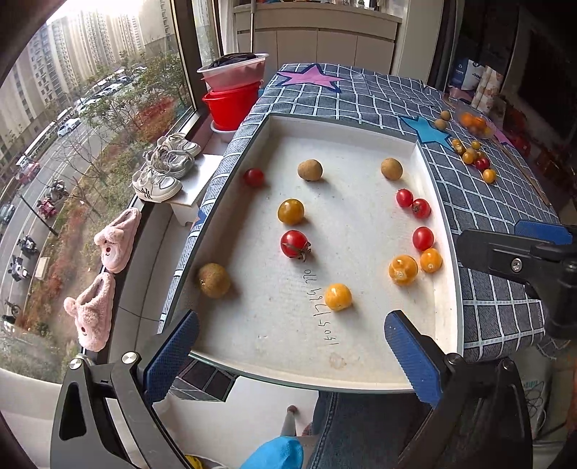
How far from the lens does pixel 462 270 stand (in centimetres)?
18.2

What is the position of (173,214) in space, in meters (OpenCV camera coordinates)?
(-0.545, -0.148, 0.922)

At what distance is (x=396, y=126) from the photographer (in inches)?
12.78

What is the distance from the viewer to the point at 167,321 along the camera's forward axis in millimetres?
125

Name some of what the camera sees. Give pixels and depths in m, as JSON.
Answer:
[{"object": "white tray", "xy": [435, 203], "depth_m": 0.192}]

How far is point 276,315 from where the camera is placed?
16.1 centimetres

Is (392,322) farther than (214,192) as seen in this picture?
No

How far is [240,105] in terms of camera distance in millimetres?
990

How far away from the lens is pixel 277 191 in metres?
0.226

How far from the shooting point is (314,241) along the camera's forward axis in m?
0.194

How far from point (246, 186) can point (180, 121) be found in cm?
127.2

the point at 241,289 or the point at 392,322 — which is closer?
the point at 392,322

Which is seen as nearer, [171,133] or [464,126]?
[464,126]

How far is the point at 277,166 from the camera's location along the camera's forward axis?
248 millimetres

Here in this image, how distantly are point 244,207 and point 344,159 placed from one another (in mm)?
140

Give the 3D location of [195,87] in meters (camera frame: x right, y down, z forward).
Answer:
(-0.584, -0.970, 1.009)

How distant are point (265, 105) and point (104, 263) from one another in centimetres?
68.4

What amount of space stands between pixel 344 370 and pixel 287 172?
0.675ft
